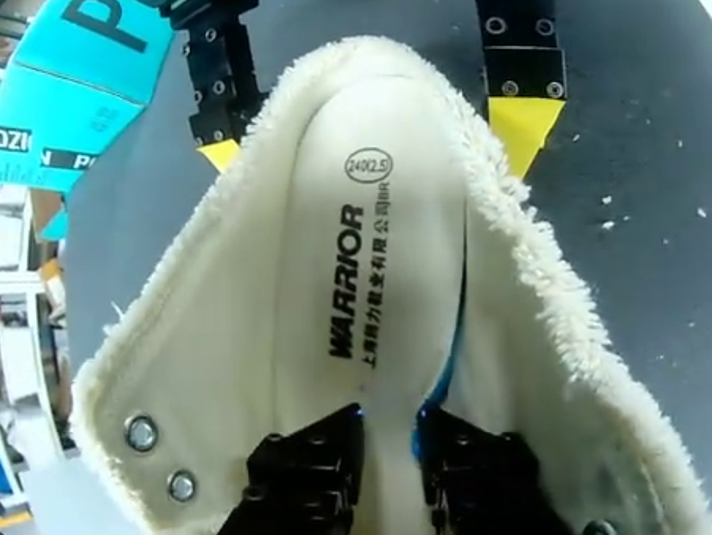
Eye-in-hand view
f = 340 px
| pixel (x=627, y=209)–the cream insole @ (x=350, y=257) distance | 3.9 in |
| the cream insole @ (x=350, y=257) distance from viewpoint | 4.2 in |
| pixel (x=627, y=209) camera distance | 3.5 in |
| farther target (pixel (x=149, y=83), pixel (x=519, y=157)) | Pixel (x=149, y=83) |
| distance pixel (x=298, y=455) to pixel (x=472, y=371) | 2.1 in |
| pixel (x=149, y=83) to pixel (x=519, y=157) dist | 12.1 in |
